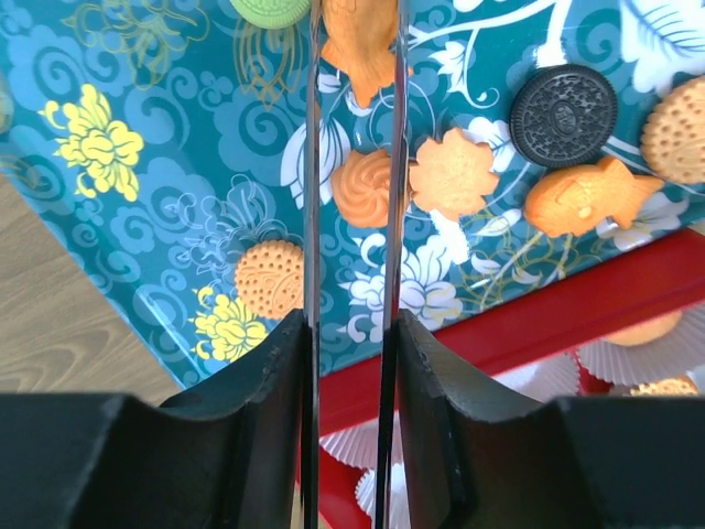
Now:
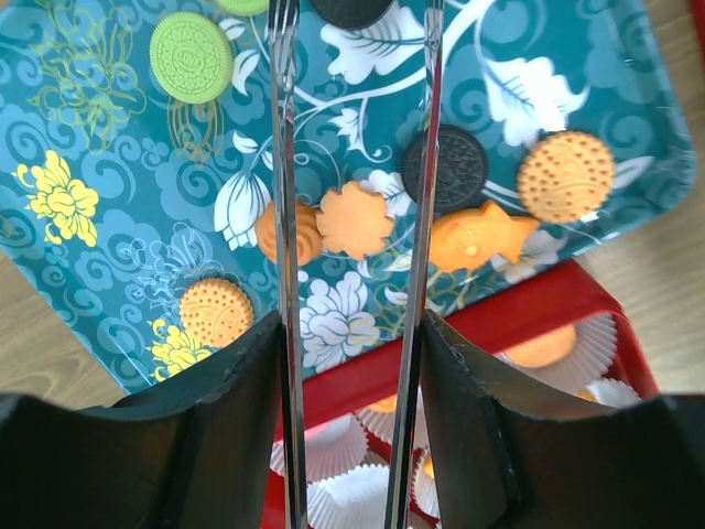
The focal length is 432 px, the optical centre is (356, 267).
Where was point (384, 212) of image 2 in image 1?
[489, 165]
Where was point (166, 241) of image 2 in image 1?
[222, 197]
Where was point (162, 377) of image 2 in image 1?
[205, 352]
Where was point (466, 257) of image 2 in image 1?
[577, 220]
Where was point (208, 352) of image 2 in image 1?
[261, 325]
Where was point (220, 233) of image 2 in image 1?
[287, 187]
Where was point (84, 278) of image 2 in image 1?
[120, 238]
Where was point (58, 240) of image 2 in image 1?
[92, 193]
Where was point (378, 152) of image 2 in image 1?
[483, 96]
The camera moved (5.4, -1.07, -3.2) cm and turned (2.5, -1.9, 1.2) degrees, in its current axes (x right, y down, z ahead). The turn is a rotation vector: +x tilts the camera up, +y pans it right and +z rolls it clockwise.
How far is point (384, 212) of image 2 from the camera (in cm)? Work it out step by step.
Match in image 1: (489, 165)
Lens distortion: small
With the camera's turn undone = (489, 165) rotated by (-2.5, 1.9, -1.2) degrees = (502, 181)
Shift in x = 502 - 384 = 118 px
Pixels from centre = 502 - 356 = 146 px
Depth = (focal length · move right - pixels from centre · move ahead) / shift = (432 · 5.4 - 146 · (-3.2)) / 118 = (2332.8 - (-467.2)) / 118 = 2800 / 118 = 23.7 cm
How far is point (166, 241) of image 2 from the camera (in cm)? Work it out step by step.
Match in image 1: (222, 197)
Lens distortion: small
With the camera's turn undone = (222, 197) rotated by (-2.5, 1.9, -1.2) degrees = (237, 219)
Shift in x = 237 - 166 = 71 px
Pixels from centre = 237 - 356 = -119 px
Depth = (focal length · move right - pixels from centre · move ahead) / shift = (432 · 5.4 - (-119) · (-3.2)) / 71 = (2332.8 - 380.8) / 71 = 1952 / 71 = 27.5 cm
